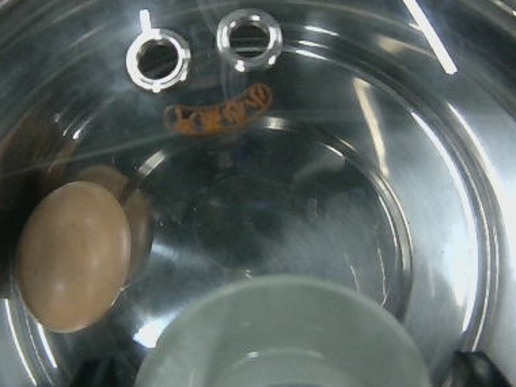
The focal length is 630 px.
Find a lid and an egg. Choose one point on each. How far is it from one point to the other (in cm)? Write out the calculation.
Lid: pixel (401, 110), depth ≈ 23.9 cm
Egg: pixel (75, 239), depth ≈ 23.0 cm
Offset across the image ≈ 13.1 cm
Depth offset = 23.9 − 23.0 = 0.9 cm
Total distance = √(offset across the image² + depth offset²) = √(13.1² + 0.9²) = 13.1 cm
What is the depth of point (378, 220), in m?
0.263
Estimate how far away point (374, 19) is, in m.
0.194
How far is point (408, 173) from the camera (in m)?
0.251
